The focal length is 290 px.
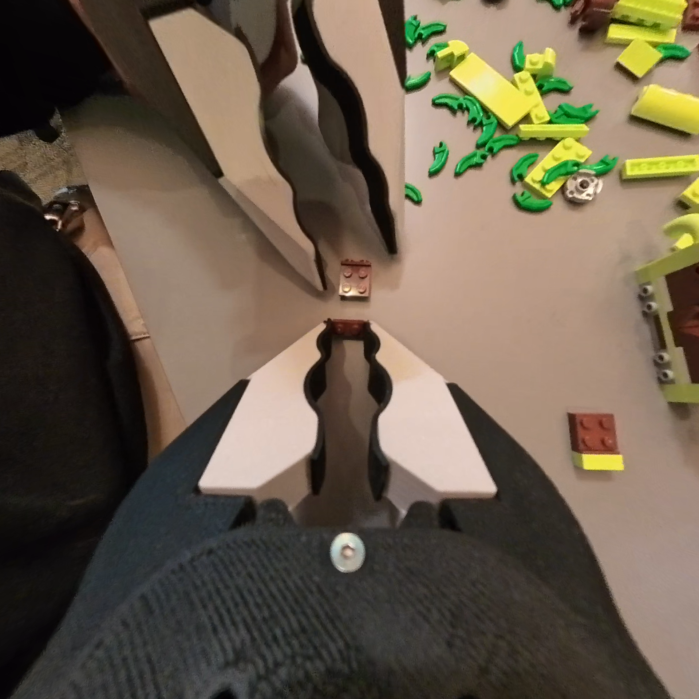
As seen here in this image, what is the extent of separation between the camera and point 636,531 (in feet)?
0.432

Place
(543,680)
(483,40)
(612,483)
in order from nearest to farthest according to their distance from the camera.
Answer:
(543,680), (612,483), (483,40)

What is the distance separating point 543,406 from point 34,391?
0.797 feet

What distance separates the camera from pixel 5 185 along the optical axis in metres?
0.172

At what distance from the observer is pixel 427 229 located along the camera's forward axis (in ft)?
0.522

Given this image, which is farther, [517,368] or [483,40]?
[483,40]

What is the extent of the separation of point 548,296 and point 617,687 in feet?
0.481

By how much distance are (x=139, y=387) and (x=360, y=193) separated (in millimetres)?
173

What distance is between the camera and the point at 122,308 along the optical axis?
18.8cm

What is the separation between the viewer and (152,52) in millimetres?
86

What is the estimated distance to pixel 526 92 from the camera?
0.157 metres

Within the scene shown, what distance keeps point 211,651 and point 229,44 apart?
147 millimetres

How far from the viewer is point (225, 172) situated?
0.106 m

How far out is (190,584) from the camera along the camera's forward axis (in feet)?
0.151

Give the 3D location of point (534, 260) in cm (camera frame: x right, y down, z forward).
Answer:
(9.6, -4.6, 15.1)

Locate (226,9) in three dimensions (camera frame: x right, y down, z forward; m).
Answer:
(-0.045, -0.125, 0.108)

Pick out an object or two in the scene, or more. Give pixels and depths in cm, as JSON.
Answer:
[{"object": "grey table", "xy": [473, 302], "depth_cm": 15.2}, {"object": "small reddish-brown plate", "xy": [347, 327], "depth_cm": 15.2}]

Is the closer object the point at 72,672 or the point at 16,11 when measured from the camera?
the point at 72,672
